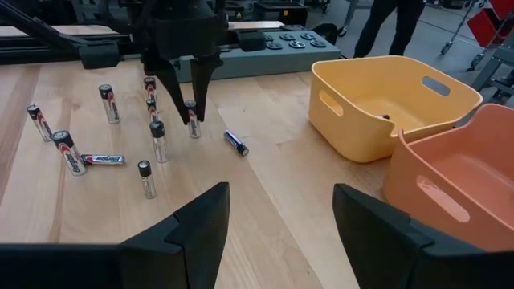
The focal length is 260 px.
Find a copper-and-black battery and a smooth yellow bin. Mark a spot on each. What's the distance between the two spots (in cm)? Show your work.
Copper-and-black battery: at (106, 88), depth: about 29.9 cm
Smooth yellow bin: at (365, 88), depth: about 42.1 cm
Difference across the image: about 34.9 cm
Depth difference = 42.1 - 29.9 = 12.2 cm
Distance = sqrt(difference across the image^2 + depth difference^2) = sqrt(34.9^2 + 12.2^2) = 37.0 cm
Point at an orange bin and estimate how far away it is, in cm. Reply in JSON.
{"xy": [448, 184], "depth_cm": 20.0}
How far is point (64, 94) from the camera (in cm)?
36.4
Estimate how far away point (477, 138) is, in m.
0.331
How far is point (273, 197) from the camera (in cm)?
27.0
